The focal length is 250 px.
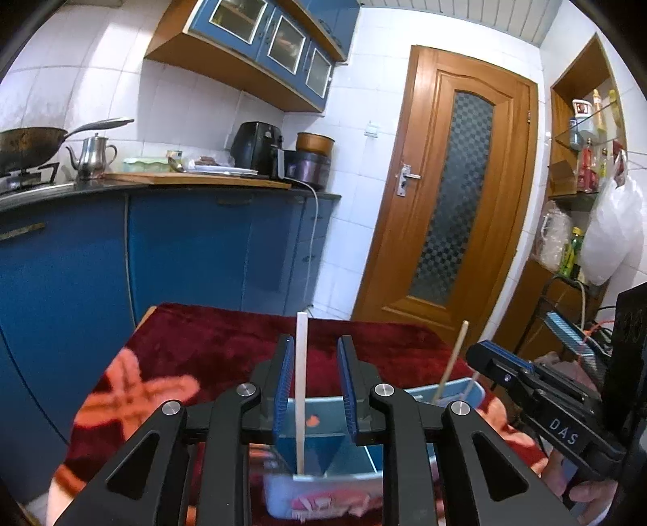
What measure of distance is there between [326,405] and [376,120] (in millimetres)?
1544

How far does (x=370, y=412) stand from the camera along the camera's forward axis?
7.4cm

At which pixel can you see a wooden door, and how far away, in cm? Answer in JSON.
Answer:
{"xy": [449, 194], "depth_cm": 117.6}

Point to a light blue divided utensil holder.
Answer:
(324, 457)

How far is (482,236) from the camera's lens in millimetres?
1170

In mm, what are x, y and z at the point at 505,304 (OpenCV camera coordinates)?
(1113, 166, 1176)

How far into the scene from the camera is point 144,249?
49.7cm

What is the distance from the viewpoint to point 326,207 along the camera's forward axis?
1431 millimetres

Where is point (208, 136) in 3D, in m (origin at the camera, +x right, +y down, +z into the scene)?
(-0.549, -0.703, 1.028)

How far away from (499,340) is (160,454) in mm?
1514

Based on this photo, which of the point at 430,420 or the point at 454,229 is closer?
the point at 430,420

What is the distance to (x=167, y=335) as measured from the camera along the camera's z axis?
1.008 ft

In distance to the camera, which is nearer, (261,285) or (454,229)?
(261,285)

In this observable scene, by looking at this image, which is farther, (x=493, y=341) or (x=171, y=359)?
(x=493, y=341)

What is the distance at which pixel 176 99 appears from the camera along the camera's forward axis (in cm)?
76.2

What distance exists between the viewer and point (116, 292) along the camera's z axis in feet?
1.47

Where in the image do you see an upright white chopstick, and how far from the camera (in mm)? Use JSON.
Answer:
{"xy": [301, 364], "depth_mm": 146}

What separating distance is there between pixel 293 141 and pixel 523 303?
170.0 centimetres

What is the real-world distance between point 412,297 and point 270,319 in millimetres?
1179

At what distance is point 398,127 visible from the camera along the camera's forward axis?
1.19 metres
